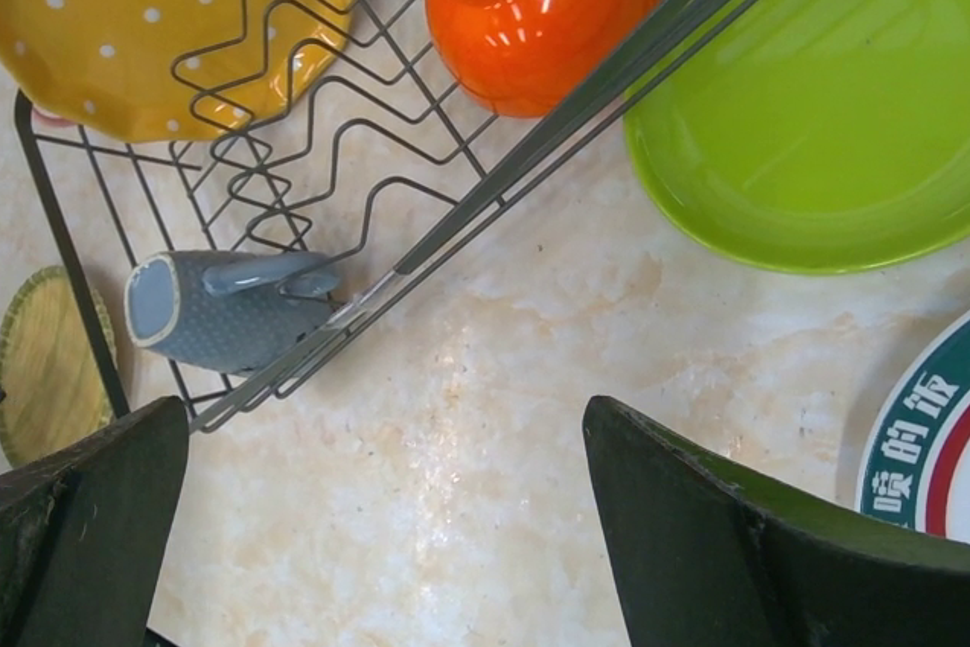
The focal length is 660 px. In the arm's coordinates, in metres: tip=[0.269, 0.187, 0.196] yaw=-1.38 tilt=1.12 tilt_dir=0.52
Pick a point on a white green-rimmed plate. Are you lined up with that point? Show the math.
White green-rimmed plate: pixel (952, 480)
Going straight down, the gripper lands at: (615, 413)
Error right in the image ~ 0.118 m
Error up in the image ~ -0.023 m
Image right, in the arm's axes = (cos(yaw), sin(yaw)) = (cos(-1.38), sin(-1.38)) = (0.190, -0.982)
Image up, in the arm's axes = (-sin(yaw), cos(yaw)) = (0.982, 0.190)
Move = error right * image right + error up * image up = 0.118 * (0.190, -0.982) + (-0.023) * (0.982, 0.190) = (0.000, -0.120) m
New position = tip + move = (0.269, 0.187) + (0.000, -0.120) = (0.269, 0.067) m
Length of the move = sqrt(0.000**2 + (-0.120)**2) = 0.120 m
Lined up (within 0.02 m)? 0.120 >= 0.02, so no
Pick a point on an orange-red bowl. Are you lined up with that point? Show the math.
Orange-red bowl: pixel (535, 9)
Going straight down, the gripper lands at: (615, 413)
Error right in the image ~ -0.002 m
Error up in the image ~ 0.157 m
Image right, in the arm's axes = (cos(yaw), sin(yaw)) = (cos(-1.38), sin(-1.38)) = (0.190, -0.982)
Image up, in the arm's axes = (-sin(yaw), cos(yaw)) = (0.982, 0.190)
Move = error right * image right + error up * image up = -0.002 * (0.190, -0.982) + 0.157 * (0.982, 0.190) = (0.154, 0.032) m
New position = tip + move = (0.269, 0.187) + (0.154, 0.032) = (0.423, 0.219) m
Length of the move = sqrt(0.154**2 + 0.032**2) = 0.157 m
Lined up (within 0.02 m)? 0.157 >= 0.02, so no
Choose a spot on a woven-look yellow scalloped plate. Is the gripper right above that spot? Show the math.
Woven-look yellow scalloped plate: pixel (92, 17)
Going straight down, the gripper lands at: (615, 413)
Error right in the image ~ -0.214 m
Error up in the image ~ 0.197 m
Image right, in the arm's axes = (cos(yaw), sin(yaw)) = (cos(-1.38), sin(-1.38)) = (0.190, -0.982)
Image up, in the arm's axes = (-sin(yaw), cos(yaw)) = (0.982, 0.190)
Move = error right * image right + error up * image up = -0.214 * (0.190, -0.982) + 0.197 * (0.982, 0.190) = (0.153, 0.248) m
New position = tip + move = (0.269, 0.187) + (0.153, 0.248) = (0.422, 0.435) m
Length of the move = sqrt(0.153**2 + 0.248**2) = 0.291 m
Lined up (within 0.02 m)? 0.291 >= 0.02, so no
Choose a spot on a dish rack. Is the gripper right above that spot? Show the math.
Dish rack: pixel (276, 180)
Going straight down, the gripper lands at: (615, 413)
Error right in the image ~ -0.208 m
Error up in the image ~ 0.149 m
Image right, in the arm's axes = (cos(yaw), sin(yaw)) = (cos(-1.38), sin(-1.38)) = (0.190, -0.982)
Image up, in the arm's axes = (-sin(yaw), cos(yaw)) = (0.982, 0.190)
Move = error right * image right + error up * image up = -0.208 * (0.190, -0.982) + 0.149 * (0.982, 0.190) = (0.107, 0.233) m
New position = tip + move = (0.269, 0.187) + (0.107, 0.233) = (0.376, 0.420) m
Length of the move = sqrt(0.107**2 + 0.233**2) = 0.256 m
Lined up (within 0.02 m)? 0.256 >= 0.02, so no
